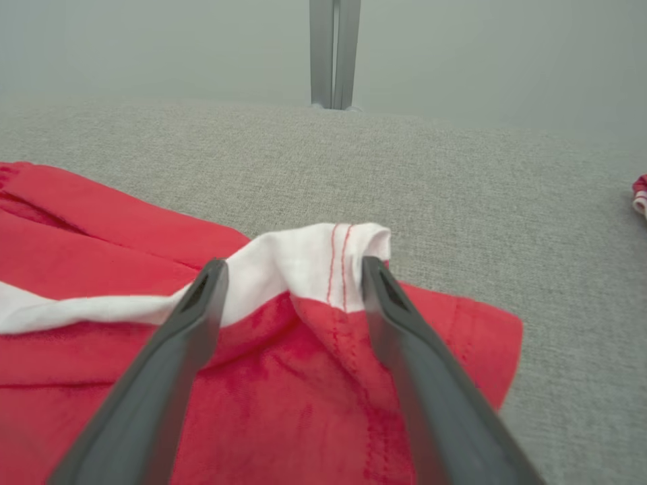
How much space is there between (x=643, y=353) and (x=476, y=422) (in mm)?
137

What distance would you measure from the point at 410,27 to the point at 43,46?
2.462 ft

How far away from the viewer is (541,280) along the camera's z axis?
17.1 centimetres

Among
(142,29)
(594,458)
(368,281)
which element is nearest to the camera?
(368,281)

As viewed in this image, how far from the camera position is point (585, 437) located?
125 millimetres

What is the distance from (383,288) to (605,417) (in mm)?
106

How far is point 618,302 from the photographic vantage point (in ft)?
0.54

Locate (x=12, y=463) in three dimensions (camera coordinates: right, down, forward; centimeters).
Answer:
(-10.5, 7.6, 9.6)

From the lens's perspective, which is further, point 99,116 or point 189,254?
point 99,116

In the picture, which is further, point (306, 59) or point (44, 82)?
point (44, 82)

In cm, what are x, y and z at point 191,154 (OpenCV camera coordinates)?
(-9.9, -6.7, 24.2)

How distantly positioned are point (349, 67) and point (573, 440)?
0.56 metres

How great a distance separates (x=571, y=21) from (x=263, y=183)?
0.50m

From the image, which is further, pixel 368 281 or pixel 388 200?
pixel 388 200

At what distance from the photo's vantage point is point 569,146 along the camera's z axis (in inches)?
10.66

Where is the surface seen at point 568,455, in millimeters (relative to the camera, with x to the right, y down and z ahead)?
(84, 73, 121)

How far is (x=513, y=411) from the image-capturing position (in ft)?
0.42

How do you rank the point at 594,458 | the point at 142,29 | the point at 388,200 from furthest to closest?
the point at 142,29 → the point at 388,200 → the point at 594,458

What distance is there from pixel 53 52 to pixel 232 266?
2.846ft

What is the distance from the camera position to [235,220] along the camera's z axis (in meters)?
0.19

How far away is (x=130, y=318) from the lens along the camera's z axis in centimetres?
11.4

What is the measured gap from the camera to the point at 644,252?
0.616 ft

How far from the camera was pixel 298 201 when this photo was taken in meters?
0.20
